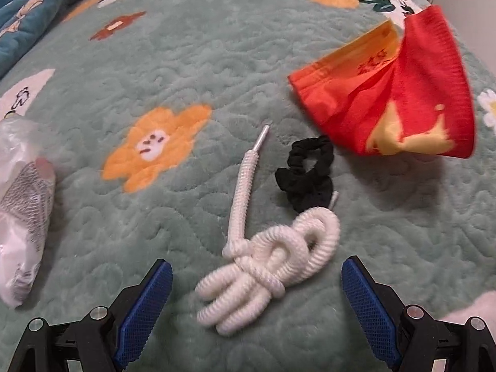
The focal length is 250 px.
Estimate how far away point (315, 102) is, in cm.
14.6
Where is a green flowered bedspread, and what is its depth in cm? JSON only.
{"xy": [184, 57], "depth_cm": 19.3}
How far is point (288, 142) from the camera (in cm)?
14.8
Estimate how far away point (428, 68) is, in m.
0.09
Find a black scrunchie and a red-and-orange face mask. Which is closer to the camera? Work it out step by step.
Black scrunchie: pixel (307, 175), depth ≈ 13.1 cm
Red-and-orange face mask: pixel (389, 93), depth ≈ 11.0 cm
Compare the depths: 11.0 < 13.1
Answer: red-and-orange face mask
